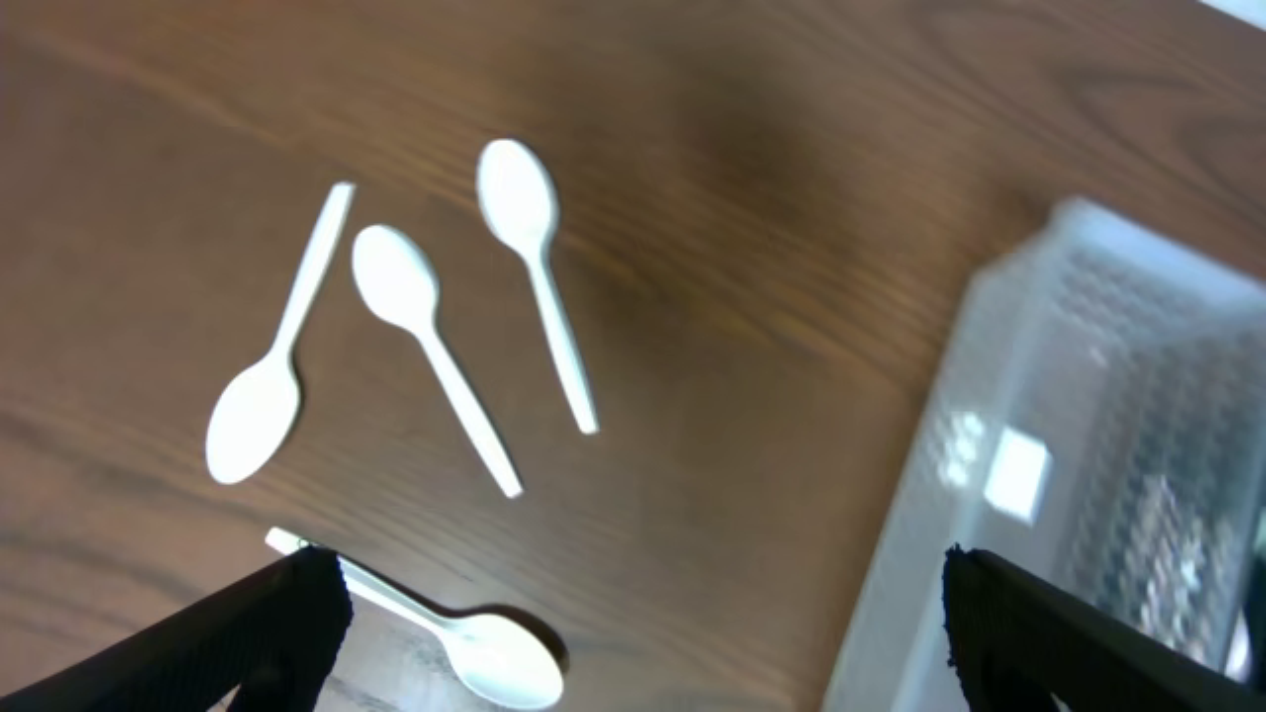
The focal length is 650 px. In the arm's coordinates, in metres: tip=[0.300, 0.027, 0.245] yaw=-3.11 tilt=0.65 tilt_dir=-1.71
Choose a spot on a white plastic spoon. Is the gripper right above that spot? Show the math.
White plastic spoon: at (392, 273)
Spot straight below the gripper: (573, 505)
Error right in the picture ≈ -0.103 m
Error up in the picture ≈ 0.123 m
Picture right, in the arm's axes = (cos(yaw), sin(yaw)) = (cos(-3.11), sin(-3.11)) = (-1.000, -0.032)
Picture up, in the arm's axes = (-sin(yaw), cos(yaw)) = (0.032, -1.000)
Move = error right × picture right + error up × picture up = -0.103 × (-1.000, -0.032) + 0.123 × (0.032, -1.000) = (0.107, -0.120) m
Target = tip + move = (0.300, 0.027) + (0.107, -0.120) = (0.407, -0.093) m
Distance to move = √(0.107² + (-0.120)²) = 0.161 m
Lined up (within 0.02 m)? 0.161 ≥ 0.02, so no
